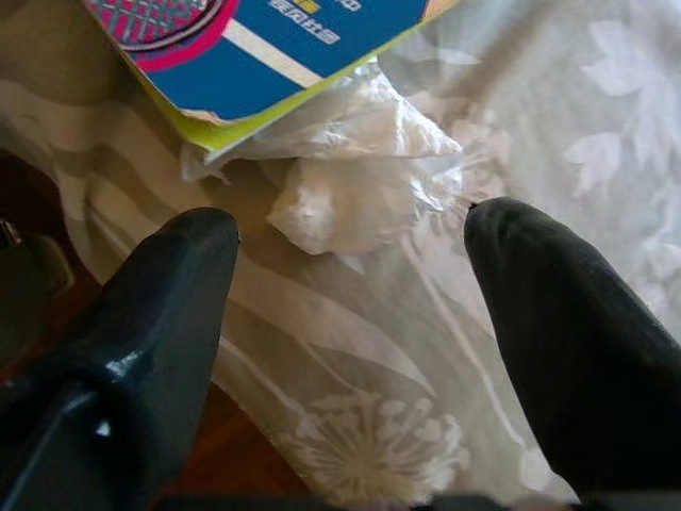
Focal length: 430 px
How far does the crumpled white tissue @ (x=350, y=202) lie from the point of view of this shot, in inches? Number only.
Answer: 5.2
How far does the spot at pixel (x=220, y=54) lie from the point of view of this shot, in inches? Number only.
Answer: 3.8
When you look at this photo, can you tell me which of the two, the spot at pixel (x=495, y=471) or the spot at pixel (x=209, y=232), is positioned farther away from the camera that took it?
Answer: spot at pixel (x=495, y=471)
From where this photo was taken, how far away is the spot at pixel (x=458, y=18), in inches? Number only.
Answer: 6.2
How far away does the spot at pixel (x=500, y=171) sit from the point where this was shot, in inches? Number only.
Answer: 6.4
